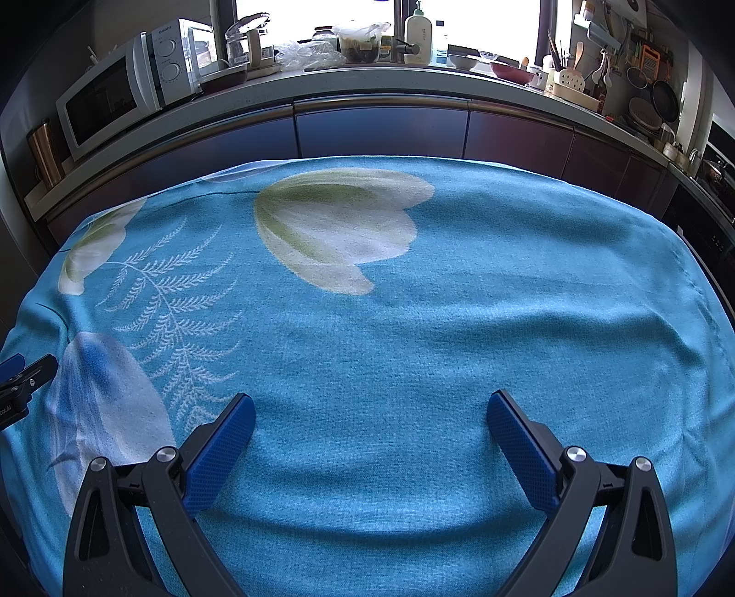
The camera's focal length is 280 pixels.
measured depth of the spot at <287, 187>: 20.2 cm
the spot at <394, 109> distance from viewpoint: 41.2 cm
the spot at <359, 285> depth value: 15.2 cm
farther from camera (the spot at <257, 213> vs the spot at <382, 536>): The spot at <257, 213>
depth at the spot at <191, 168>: 40.7 cm
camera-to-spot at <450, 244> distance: 17.0 cm
